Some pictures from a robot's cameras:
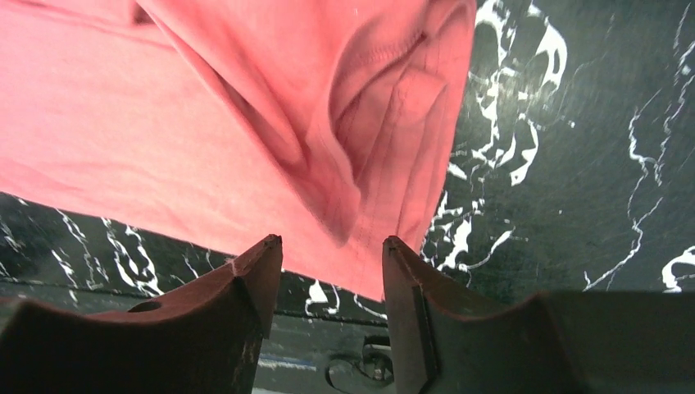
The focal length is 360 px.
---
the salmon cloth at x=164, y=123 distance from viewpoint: 21.4 cm
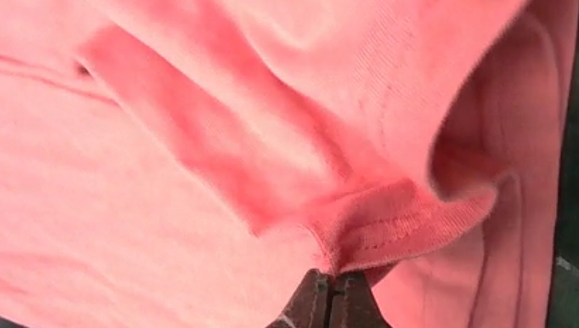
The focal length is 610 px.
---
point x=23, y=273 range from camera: 31.8 cm
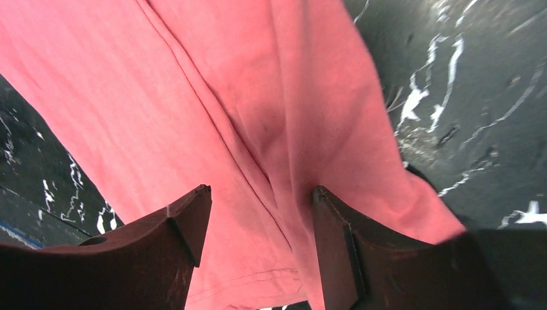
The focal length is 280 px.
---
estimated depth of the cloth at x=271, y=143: 16.3 cm
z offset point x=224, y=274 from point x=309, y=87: 9.0 cm
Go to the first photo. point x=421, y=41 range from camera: 15.8 cm
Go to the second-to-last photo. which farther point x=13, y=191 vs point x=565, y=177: point x=13, y=191
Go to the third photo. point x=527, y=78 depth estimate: 12.0 cm
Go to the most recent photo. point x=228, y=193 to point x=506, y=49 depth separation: 7.6 cm
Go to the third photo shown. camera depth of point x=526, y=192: 13.9 cm
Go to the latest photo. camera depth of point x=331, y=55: 13.2 cm
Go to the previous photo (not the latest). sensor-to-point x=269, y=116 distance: 17.2 cm
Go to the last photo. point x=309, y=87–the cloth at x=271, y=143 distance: 4.1 cm
